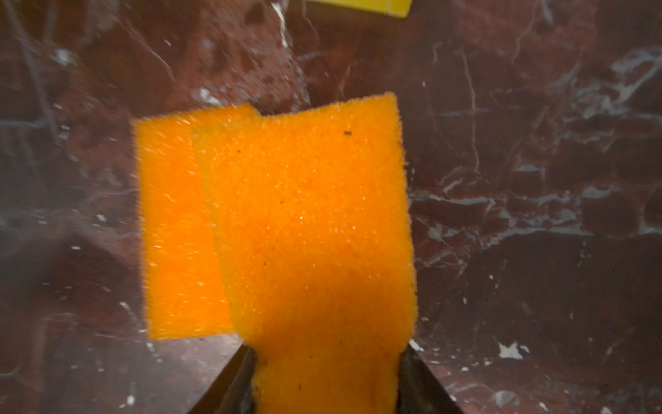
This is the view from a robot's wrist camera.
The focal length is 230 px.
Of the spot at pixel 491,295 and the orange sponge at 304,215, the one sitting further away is the spot at pixel 491,295.
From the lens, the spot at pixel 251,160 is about 7.9 cm away.
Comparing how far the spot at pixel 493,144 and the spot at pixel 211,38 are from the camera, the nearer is the spot at pixel 493,144.
